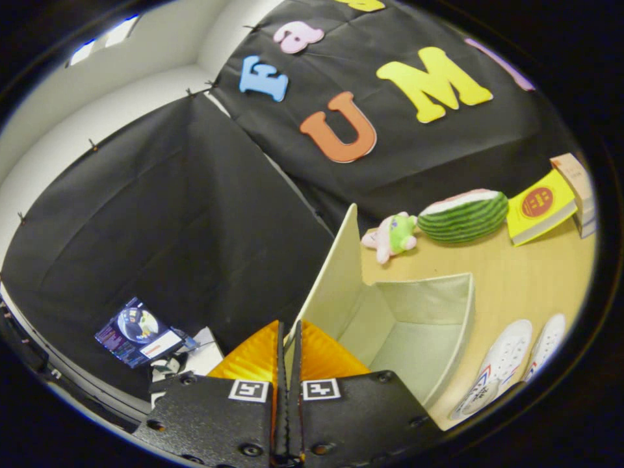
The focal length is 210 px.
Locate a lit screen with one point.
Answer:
[136,333]

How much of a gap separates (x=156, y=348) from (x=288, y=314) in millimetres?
726

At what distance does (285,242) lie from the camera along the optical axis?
3.427 ft

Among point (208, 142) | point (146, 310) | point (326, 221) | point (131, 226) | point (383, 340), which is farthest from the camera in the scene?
point (326, 221)

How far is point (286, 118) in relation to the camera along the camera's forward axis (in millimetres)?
809

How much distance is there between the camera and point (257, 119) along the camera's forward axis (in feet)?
2.867

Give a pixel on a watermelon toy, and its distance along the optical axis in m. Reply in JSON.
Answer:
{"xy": [464, 216], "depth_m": 0.449}

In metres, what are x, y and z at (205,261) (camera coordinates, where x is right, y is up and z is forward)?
(-0.499, -0.150, 0.887)

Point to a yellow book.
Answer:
(539,207)

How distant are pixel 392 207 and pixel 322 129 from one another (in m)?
0.482

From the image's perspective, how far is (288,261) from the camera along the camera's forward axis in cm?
105.1

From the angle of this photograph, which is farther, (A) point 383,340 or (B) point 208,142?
(B) point 208,142

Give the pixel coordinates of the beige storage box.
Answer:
(438,306)

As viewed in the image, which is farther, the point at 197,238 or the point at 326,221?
the point at 326,221

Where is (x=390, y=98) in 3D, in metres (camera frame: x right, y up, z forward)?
(0.297, 0.540, 0.539)

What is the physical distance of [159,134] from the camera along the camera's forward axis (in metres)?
0.736

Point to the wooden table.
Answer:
(529, 279)

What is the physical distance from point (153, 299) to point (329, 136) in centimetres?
119.0

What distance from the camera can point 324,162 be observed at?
892 mm

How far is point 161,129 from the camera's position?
73.5 cm

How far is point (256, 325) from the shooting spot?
0.983 m

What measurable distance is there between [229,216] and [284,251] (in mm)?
335
